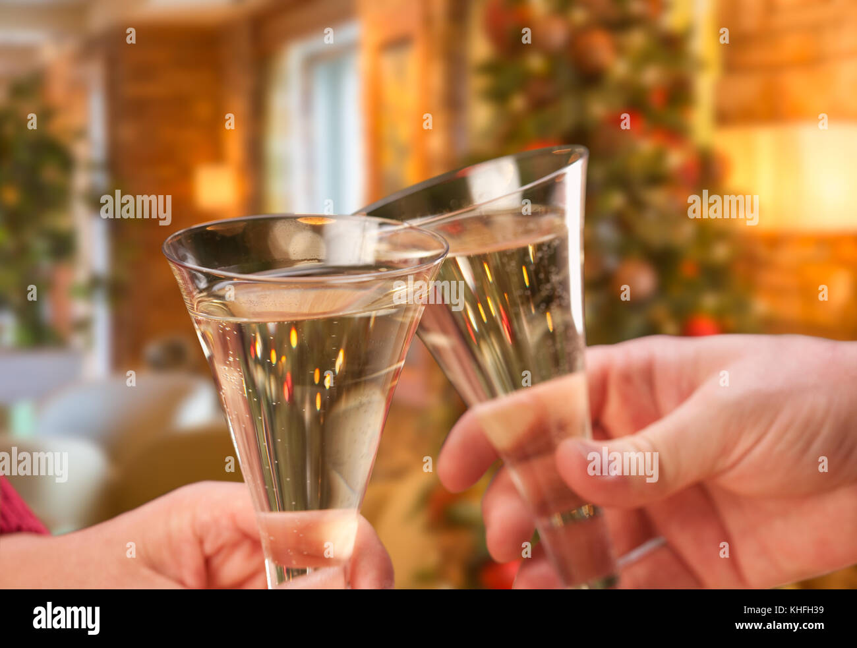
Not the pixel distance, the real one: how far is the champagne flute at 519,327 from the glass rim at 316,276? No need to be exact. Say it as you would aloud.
Seven centimetres.
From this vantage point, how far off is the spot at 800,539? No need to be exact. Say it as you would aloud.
Fifty-one centimetres.
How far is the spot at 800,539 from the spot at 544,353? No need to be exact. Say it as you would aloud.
Twenty-one centimetres.
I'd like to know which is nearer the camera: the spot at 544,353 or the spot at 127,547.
The spot at 544,353.
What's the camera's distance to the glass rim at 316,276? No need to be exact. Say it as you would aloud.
Thirty-one centimetres.
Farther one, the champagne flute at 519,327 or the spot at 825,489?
The spot at 825,489.
